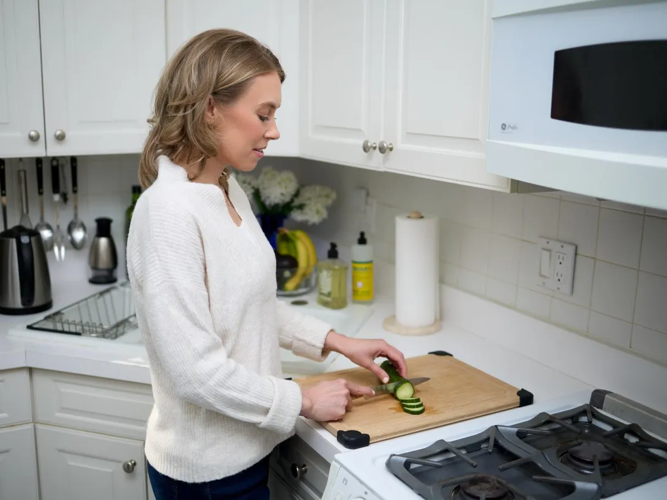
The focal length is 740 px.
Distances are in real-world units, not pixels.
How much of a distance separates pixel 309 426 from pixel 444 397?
0.93 feet

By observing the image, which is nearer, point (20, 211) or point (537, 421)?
point (537, 421)

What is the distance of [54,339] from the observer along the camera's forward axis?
1.92 m

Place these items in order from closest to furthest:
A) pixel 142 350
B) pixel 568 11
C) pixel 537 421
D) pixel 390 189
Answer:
pixel 568 11, pixel 537 421, pixel 142 350, pixel 390 189

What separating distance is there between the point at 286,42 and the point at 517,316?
99 centimetres

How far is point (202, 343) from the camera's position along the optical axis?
1.19 m

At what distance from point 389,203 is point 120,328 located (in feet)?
2.91

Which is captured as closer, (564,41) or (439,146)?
(564,41)

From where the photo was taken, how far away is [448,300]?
6.73 feet

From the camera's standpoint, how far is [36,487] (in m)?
1.96

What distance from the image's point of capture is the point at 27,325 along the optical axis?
2000mm

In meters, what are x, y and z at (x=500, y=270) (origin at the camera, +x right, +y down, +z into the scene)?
(0.43, 0.05, 1.89)

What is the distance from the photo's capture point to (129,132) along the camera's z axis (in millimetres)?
2109

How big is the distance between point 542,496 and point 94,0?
1677 millimetres

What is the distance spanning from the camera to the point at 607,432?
4.40ft

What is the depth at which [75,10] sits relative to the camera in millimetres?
1997

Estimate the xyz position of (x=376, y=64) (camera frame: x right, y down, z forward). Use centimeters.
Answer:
(10, -45, 178)

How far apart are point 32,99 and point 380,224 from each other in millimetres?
1082

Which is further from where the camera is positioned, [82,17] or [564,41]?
[82,17]

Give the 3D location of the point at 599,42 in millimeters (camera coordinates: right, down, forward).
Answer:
(385, -301, 1080)

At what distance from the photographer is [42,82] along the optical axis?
2.00 m

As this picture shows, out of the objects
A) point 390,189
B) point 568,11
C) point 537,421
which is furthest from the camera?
point 390,189

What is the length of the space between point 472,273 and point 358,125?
0.50m
